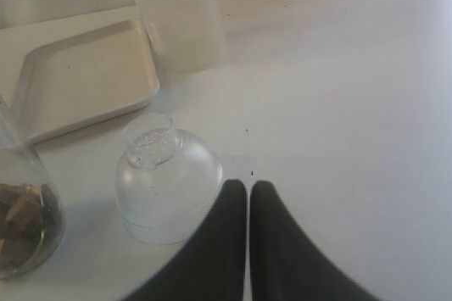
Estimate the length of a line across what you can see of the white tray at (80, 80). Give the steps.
Real size ≈ 17.9 cm
Opposite edges: (12, 103), (151, 56)
Size in the image = √((151 - 12)² + (103 - 56)²) = 147 px
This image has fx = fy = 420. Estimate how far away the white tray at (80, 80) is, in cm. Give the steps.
Depth = focal length × real size / size in the image = 420 × 17.9 / 147 = 51.1 cm
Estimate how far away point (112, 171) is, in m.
0.395
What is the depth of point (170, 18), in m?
0.469
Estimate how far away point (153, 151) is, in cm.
30.4
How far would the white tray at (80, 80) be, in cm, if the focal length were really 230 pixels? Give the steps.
Depth = focal length × real size / size in the image = 230 × 17.9 / 147 = 28.0 cm
